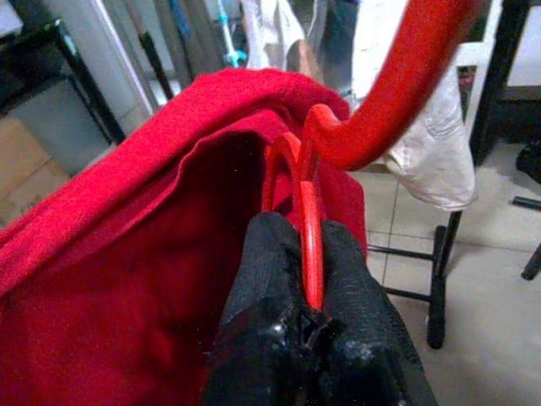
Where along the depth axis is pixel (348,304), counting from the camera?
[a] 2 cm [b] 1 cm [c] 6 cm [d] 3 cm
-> [c]
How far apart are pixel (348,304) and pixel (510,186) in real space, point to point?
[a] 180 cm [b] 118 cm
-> [b]
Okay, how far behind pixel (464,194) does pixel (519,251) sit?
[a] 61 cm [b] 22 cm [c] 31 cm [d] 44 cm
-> [c]
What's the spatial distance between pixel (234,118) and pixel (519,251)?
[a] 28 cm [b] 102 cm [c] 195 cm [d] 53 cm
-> [b]
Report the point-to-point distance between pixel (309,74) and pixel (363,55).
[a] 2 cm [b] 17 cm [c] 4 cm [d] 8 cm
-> [d]
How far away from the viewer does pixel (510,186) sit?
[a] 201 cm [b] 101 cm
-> [b]
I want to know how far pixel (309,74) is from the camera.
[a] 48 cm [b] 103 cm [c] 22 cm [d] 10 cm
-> [a]
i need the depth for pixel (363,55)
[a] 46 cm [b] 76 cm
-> [a]
